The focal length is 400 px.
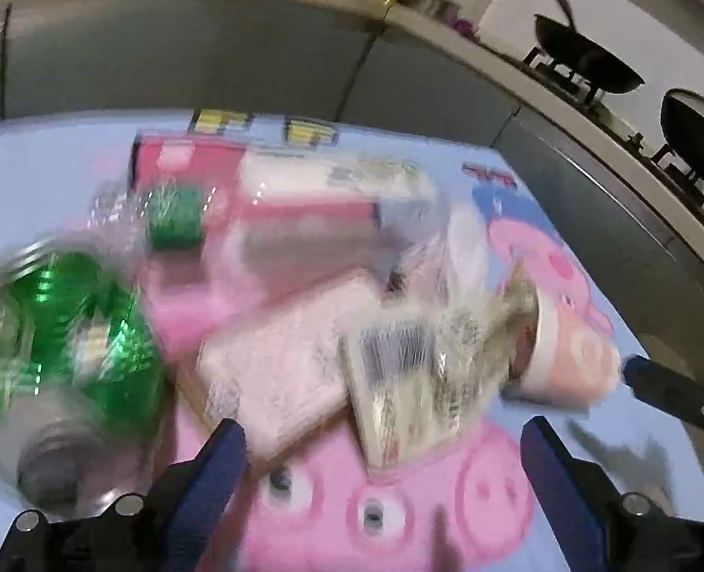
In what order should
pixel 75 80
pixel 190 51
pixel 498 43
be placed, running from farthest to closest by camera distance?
pixel 498 43 > pixel 190 51 > pixel 75 80

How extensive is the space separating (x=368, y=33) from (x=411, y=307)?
0.849 meters

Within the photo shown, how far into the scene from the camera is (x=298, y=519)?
0.468ft

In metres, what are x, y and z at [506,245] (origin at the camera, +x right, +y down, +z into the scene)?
(0.144, -0.039, 0.352)

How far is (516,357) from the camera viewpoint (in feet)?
0.695

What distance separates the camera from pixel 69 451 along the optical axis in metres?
0.086

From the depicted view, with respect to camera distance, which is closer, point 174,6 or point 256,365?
point 256,365

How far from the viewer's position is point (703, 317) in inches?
20.03

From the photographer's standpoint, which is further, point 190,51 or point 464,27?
point 464,27

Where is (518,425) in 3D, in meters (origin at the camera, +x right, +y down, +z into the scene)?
(0.101, 0.084, 0.218)

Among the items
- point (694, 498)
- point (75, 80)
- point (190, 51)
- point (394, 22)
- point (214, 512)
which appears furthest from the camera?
point (394, 22)

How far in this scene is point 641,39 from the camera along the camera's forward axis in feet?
2.499

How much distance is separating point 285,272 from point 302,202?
60 millimetres

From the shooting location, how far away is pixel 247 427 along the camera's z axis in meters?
0.138

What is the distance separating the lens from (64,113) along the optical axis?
0.449m

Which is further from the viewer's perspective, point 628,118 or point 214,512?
point 628,118

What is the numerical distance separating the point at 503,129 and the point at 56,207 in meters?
0.720

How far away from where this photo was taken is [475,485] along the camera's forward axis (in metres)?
0.181

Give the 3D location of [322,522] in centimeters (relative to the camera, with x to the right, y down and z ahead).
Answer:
(-1.4, 9.8, 14.5)

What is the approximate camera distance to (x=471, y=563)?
151mm

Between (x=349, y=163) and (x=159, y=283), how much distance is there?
119 millimetres

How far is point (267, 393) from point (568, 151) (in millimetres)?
687

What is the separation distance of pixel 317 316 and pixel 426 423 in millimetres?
70
